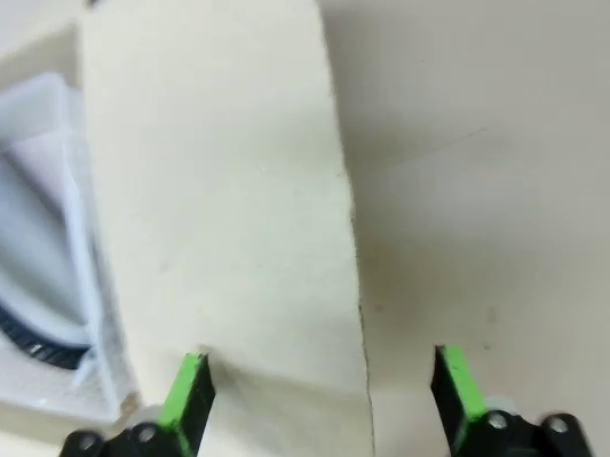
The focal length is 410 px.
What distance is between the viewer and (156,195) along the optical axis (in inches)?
6.17

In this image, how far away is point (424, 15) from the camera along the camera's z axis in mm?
236

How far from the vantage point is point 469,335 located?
257mm

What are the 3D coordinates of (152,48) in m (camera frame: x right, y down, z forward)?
(-0.061, -0.073, 0.148)

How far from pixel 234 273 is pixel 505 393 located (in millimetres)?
227

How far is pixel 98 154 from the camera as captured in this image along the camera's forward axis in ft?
0.542

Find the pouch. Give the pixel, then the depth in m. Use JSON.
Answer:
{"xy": [6, 234], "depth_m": 0.278}

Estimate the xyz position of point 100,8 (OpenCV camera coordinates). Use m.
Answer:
(-0.095, -0.103, 0.157)

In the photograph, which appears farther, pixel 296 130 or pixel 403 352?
pixel 403 352

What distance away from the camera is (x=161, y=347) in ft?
0.550

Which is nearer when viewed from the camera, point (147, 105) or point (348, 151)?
point (147, 105)

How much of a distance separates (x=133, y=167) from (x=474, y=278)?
8.32 inches

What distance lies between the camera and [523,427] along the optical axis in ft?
0.325

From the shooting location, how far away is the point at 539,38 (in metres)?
0.226

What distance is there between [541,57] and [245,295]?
240 millimetres

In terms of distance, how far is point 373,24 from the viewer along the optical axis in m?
0.241

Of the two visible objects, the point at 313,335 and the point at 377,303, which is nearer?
the point at 313,335

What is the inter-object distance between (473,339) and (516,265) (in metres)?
0.058
